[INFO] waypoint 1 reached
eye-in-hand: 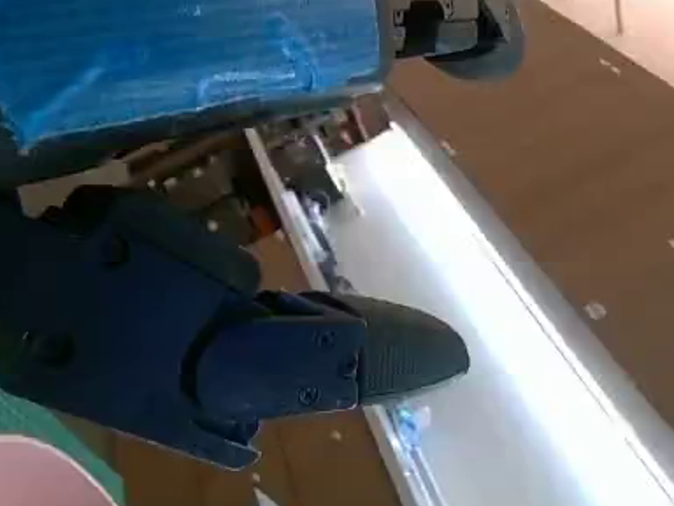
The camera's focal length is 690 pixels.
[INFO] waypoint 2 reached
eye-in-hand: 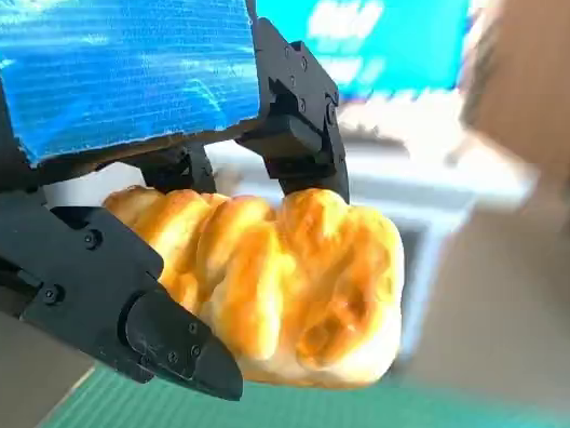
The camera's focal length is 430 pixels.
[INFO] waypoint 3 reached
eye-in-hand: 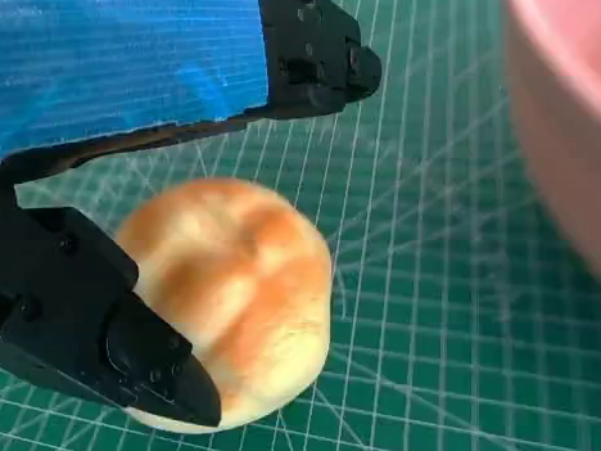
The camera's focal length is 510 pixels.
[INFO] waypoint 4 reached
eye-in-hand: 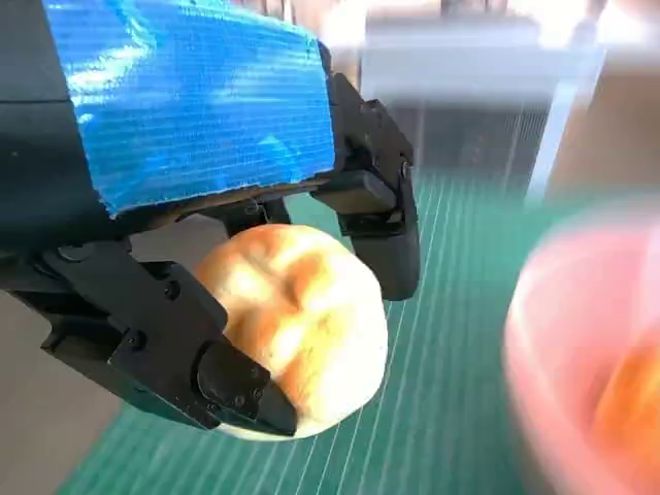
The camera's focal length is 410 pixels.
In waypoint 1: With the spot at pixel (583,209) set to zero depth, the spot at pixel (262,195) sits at 0.68 metres.
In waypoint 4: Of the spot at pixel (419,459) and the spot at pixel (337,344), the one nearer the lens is the spot at pixel (337,344).
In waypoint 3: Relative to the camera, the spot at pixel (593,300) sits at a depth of 0.17 metres.
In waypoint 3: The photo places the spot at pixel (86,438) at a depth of 0.16 metres.
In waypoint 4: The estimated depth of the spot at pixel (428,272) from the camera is 0.34 metres.
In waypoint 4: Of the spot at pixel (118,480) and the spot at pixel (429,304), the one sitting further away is the spot at pixel (429,304).
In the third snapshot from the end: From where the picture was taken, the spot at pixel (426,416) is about 0.34 metres away.
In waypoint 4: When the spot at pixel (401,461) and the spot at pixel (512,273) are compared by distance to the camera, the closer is the spot at pixel (401,461).
